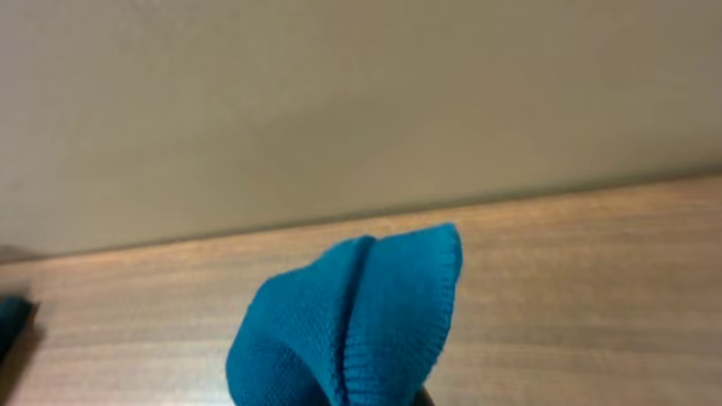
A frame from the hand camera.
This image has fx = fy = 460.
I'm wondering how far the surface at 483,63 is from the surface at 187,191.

~24.3 centimeters

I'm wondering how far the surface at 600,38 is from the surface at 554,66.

~2.3 centimeters

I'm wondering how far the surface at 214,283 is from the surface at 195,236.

~6.1 centimeters

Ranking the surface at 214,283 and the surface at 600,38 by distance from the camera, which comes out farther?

the surface at 214,283

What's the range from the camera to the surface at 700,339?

~22.3 centimeters

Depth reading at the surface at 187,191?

~35.5 centimeters

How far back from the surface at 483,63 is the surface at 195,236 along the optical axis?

~21.0 centimeters

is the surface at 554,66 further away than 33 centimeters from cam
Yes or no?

no

